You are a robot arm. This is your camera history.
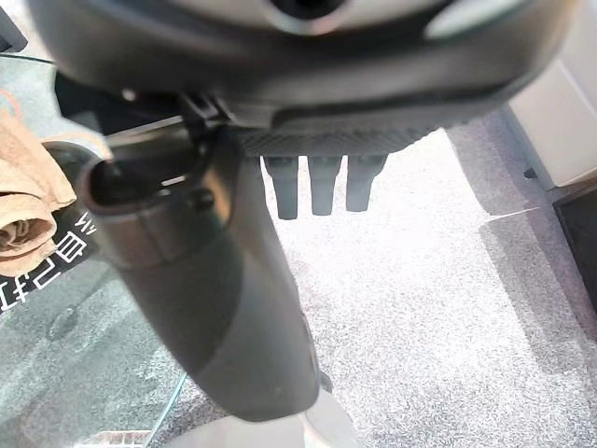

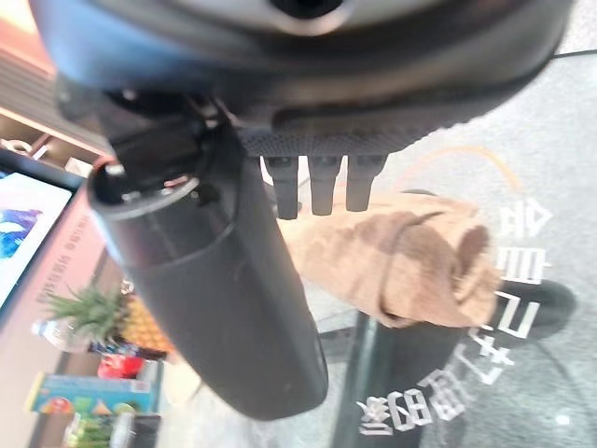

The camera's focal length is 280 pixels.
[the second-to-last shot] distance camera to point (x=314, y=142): 7.0 cm.
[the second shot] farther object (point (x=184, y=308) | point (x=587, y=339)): Point (x=587, y=339).
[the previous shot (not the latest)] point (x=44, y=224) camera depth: 26.0 cm.
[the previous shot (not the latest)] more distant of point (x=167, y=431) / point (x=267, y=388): Point (x=167, y=431).
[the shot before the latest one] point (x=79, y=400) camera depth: 51.5 cm.
